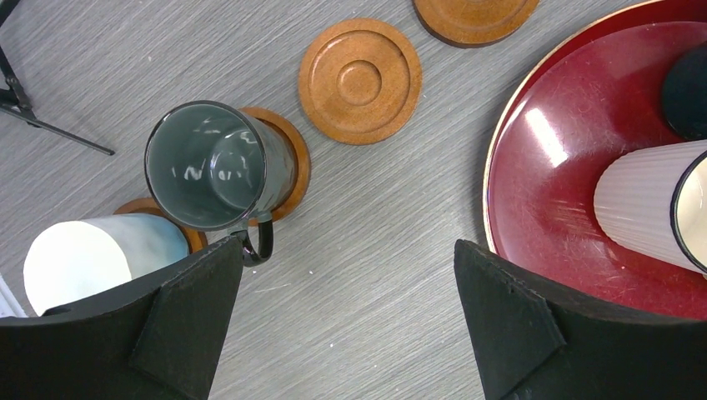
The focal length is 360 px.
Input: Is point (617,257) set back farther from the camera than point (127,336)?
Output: Yes.
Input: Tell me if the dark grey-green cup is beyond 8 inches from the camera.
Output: Yes.
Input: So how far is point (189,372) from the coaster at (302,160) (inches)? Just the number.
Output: 9.4
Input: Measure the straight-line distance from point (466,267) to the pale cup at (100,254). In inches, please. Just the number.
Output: 10.0
